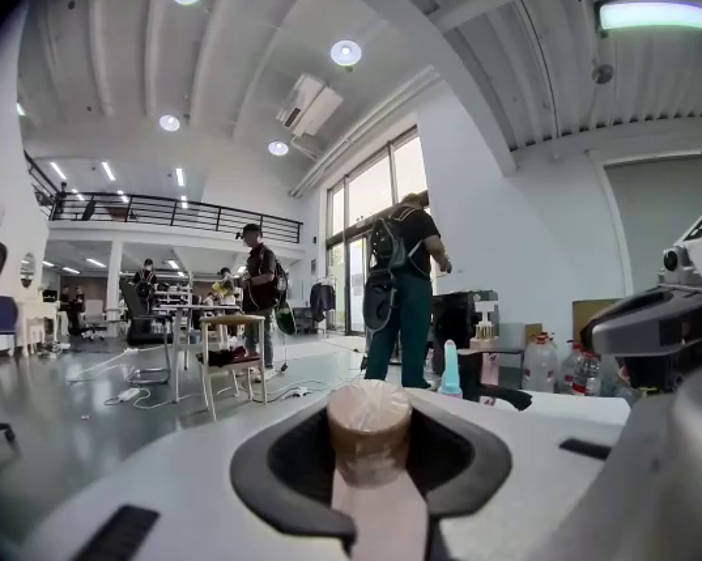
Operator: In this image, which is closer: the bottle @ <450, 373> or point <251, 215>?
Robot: the bottle @ <450, 373>
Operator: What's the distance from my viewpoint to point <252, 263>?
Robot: 6.2 ft
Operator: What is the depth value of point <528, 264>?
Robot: 5.9 ft
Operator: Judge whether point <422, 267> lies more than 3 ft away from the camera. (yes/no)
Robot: yes
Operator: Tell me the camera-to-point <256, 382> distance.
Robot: 5.6 ft
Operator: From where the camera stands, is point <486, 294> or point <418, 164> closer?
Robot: point <486, 294>
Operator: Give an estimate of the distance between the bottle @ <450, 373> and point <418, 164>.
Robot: 14.3 ft
